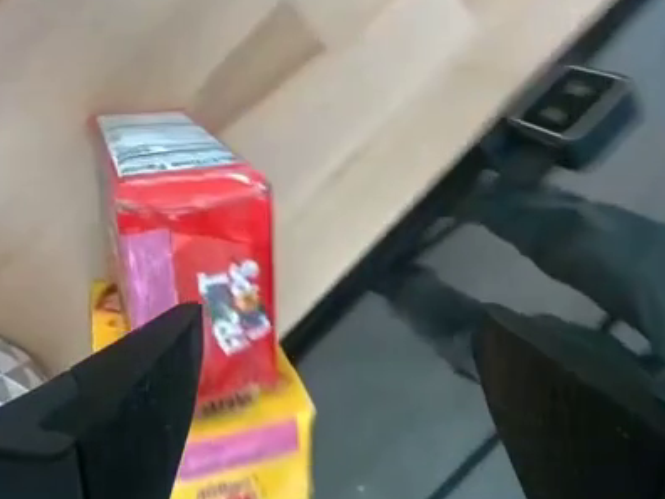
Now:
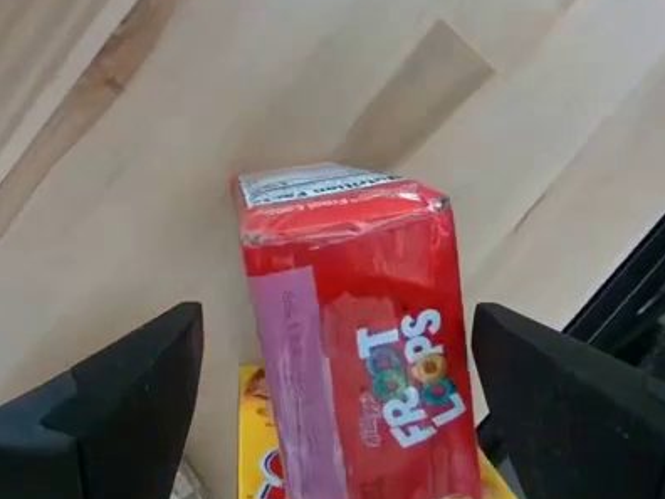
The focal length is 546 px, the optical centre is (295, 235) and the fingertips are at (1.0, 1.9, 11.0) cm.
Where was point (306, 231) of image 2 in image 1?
[165, 202]
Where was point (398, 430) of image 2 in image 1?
[223, 341]
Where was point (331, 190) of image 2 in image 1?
[185, 165]
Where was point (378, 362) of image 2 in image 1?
[213, 295]
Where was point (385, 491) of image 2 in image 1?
[211, 381]
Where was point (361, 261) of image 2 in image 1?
[204, 226]
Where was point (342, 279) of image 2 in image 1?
[189, 238]
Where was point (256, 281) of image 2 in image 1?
[124, 238]
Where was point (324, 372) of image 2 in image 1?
[173, 302]
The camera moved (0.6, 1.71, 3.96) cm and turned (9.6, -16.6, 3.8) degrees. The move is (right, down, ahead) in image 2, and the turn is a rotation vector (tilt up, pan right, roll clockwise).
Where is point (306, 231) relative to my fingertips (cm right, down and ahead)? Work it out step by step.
Same point in image 1: (165, 202)
Lens distortion: small
Without the rotation = (165, 202) rotated by (-9.6, 16.6, -3.8) degrees = (327, 297)
Shift in y = 297 − 231 = 66 px
Pixels from centre = 297 − 235 = 62 px
Depth = (focal length × move down − pixels from centre × move ahead) ÷ shift = (546 × 1.71 − 62 × 3.96) ÷ 66 = (933.66 − 245.52) ÷ 66 = 688.14 ÷ 66 = 10.4 cm
Right of the camera = (x − centre x) × depth ÷ focal length = (306 − 295) × 10.4 ÷ 546 = 0.2 cm
Down from the camera = (y − centre y) × depth ÷ focal length = (231 − 235) × 10.4 ÷ 546 = -0.1 cm
From the fingertips = (right, down, depth) − fingertips = (0.2, -0.1, 10.4) − (1.0, 1.9, 11.0) = (-0.8, -2.0, -0.6) cm
Is that point where the fingertips would close? no
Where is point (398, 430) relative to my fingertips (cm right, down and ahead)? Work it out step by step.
Same point in image 1: (223, 341)
Lens distortion: small
Without the rotation = (223, 341) rotated by (-9.6, 16.6, -3.8) degrees = (394, 441)
Shift in y = 441 − 430 = 11 px
Pixels from centre = 441 − 235 = 206 px
Depth = (focal length × move down − pixels from centre × move ahead) ÷ shift = (546 × 1.71 − 206 × 3.96) ÷ 11 = (933.66 − 815.76) ÷ 11 = 117.9 ÷ 11 = 10.7 cm
Right of the camera = (x − centre x) × depth ÷ focal length = (398 − 295) × 10.7 ÷ 546 = 2.0 cm
Down from the camera = (y − centre y) × depth ÷ focal length = (430 − 235) × 10.7 ÷ 546 = 3.8 cm
From the fingertips = (right, down, depth) − fingertips = (2.0, 3.8, 10.7) − (1.0, 1.9, 11.0) = (1.0, 1.9, -0.3) cm
Is that point where the fingertips would close? maybe
